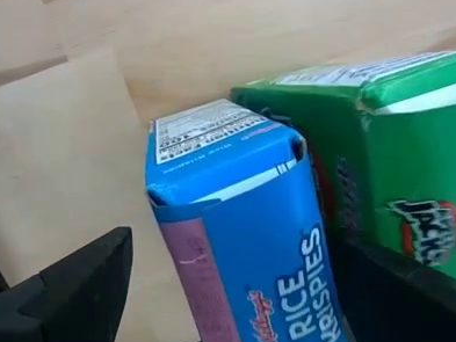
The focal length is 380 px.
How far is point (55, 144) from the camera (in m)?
0.198
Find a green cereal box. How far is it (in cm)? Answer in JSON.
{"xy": [413, 189], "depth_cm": 9.4}
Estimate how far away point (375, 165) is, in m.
0.094
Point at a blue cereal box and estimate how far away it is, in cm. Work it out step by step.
Location: (251, 257)
Edge pixels: (175, 265), (322, 234)
Size in pixels = √((322 - 175)² + (265 - 234)²) = 150 px
Physical size ≈ 3.7 cm
Distance = focal length × physical size / size in pixels = 380 × 3.7 / 150 = 9.4 cm
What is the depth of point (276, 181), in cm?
8.4
